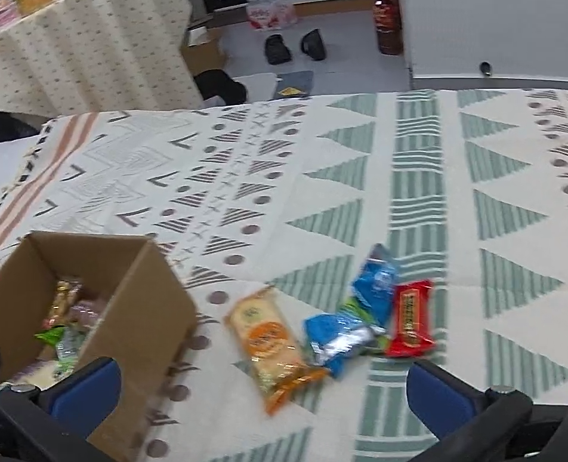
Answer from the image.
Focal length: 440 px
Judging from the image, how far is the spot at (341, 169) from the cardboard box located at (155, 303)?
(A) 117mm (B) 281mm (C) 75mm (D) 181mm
B
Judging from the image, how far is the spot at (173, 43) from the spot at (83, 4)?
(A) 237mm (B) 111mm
A
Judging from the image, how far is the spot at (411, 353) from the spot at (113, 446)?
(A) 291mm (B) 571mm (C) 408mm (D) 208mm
D
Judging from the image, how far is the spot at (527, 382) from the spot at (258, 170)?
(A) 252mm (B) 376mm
B
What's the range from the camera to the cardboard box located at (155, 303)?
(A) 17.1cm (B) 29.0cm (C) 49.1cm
B
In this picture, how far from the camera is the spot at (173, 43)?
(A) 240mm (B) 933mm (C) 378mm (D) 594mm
B
